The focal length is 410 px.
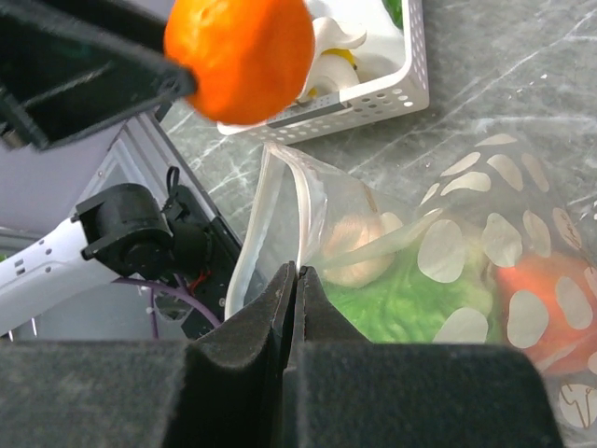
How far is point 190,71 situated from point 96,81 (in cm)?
4.5

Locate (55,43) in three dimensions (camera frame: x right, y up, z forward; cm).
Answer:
(-10.8, 8.1, 18.2)

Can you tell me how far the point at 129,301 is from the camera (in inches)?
22.97

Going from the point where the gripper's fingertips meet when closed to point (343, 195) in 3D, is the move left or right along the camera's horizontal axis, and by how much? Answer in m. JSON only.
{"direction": "right", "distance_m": 0.020}

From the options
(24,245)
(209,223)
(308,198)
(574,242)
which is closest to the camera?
(308,198)

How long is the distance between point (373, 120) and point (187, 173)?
11.15 inches

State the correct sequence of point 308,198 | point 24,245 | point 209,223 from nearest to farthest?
point 308,198 < point 209,223 < point 24,245

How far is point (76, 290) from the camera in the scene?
0.412 meters

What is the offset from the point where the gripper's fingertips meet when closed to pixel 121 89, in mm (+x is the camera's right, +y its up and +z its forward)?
(-85, 83, 48)

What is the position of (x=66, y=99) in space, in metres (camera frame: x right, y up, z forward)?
(-0.113, 0.061, 0.200)

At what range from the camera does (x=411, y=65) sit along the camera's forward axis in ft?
1.059

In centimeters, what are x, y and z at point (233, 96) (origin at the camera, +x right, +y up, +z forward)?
(-3.2, 6.2, 19.9)

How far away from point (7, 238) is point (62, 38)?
61.3 cm

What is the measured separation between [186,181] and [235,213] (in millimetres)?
105

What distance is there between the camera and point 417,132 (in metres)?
0.389

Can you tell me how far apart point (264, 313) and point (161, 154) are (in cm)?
55.8

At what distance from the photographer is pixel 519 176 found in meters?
0.320

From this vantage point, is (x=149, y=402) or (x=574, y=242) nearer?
(x=149, y=402)

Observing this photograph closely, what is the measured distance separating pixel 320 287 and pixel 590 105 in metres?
0.318

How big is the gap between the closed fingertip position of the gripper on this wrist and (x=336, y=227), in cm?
2.7

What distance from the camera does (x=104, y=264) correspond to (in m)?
0.394

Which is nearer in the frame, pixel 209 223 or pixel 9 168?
pixel 209 223

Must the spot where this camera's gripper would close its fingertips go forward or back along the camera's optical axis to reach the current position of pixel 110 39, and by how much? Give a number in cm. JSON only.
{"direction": "forward", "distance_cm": 3.6}

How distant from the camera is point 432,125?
1.249 ft

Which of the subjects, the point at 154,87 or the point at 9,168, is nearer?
the point at 154,87

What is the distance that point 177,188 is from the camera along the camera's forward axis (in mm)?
562

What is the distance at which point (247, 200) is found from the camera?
497mm
